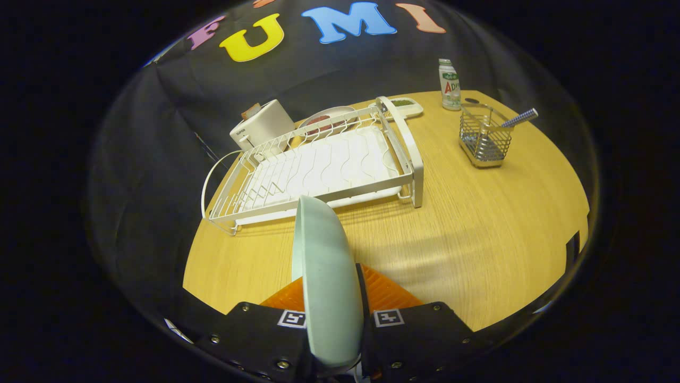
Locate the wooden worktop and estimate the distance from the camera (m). (478, 239), 0.165 meters
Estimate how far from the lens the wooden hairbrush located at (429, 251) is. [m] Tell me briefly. I don't see a wooden hairbrush.
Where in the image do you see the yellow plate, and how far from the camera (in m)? I can't spot any yellow plate.
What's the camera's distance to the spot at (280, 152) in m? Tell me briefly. The camera is separated from the spot at (280, 152) by 0.458 meters.
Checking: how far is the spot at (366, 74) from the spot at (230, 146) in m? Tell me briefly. A string stretched from the spot at (366, 74) to the spot at (230, 146) would measure 0.805 meters.
